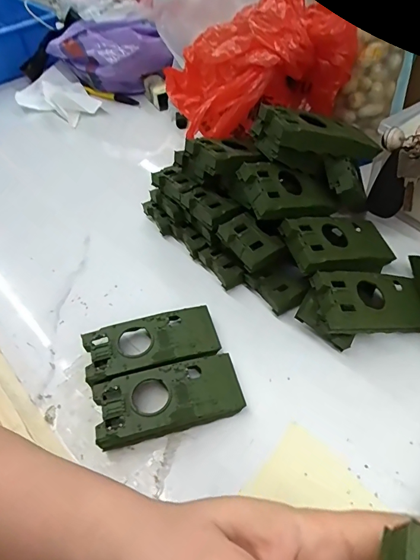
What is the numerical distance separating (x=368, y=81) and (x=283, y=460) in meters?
0.369

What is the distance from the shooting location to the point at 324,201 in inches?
13.76

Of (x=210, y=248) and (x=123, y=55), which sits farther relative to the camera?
(x=123, y=55)

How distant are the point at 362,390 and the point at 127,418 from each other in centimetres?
17.3

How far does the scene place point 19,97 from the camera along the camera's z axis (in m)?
0.605

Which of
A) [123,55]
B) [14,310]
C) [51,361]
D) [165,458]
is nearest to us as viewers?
[165,458]

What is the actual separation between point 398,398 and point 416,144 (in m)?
0.212

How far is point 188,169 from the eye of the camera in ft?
1.234

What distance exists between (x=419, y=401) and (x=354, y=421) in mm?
49

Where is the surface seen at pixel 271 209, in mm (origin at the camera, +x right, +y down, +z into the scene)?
(48, -55, 310)

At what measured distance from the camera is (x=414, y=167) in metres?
0.341

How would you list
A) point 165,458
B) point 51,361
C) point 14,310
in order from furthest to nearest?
point 14,310 → point 51,361 → point 165,458

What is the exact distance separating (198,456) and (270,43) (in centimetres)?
33.4

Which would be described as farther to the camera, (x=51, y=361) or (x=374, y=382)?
(x=51, y=361)

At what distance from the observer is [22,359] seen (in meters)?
0.332

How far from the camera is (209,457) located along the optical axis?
0.276m

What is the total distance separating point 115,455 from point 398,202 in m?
0.320

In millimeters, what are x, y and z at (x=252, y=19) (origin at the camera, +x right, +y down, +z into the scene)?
(37, -229, 348)

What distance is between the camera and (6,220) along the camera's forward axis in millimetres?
484

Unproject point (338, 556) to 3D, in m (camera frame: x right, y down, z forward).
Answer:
(0.045, 0.098, 0.141)

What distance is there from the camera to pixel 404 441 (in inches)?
10.72

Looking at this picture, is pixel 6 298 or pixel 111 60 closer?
pixel 6 298

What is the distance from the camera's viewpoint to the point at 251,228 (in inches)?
13.10
